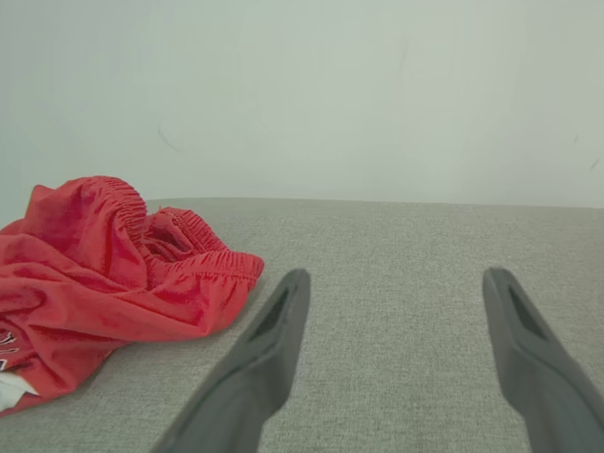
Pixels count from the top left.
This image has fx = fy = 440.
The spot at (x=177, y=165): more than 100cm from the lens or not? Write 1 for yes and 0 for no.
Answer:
0
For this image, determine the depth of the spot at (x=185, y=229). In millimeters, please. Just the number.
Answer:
347
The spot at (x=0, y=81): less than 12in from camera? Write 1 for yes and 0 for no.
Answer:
0
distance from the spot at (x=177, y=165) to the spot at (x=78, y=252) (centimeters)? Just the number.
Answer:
37.9
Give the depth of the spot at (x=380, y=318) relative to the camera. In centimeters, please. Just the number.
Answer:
26.4
